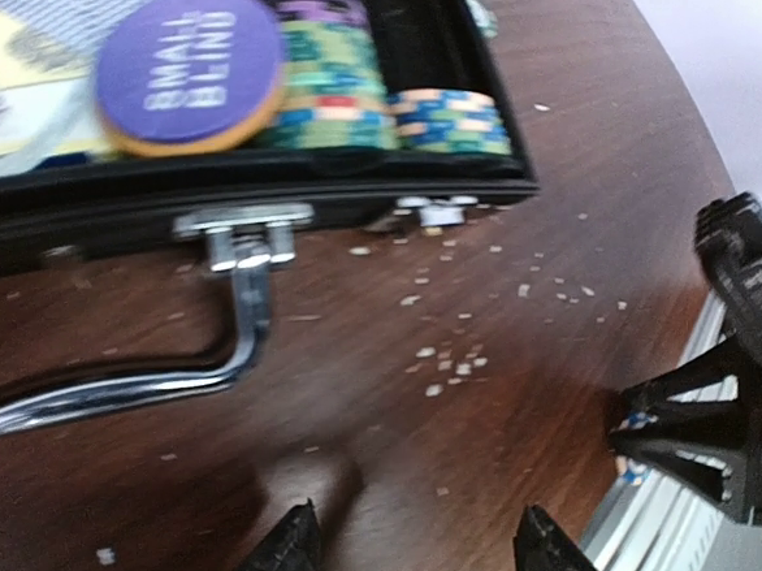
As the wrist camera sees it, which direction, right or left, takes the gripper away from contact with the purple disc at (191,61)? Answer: right
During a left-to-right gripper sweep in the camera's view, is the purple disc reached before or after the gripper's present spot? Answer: before
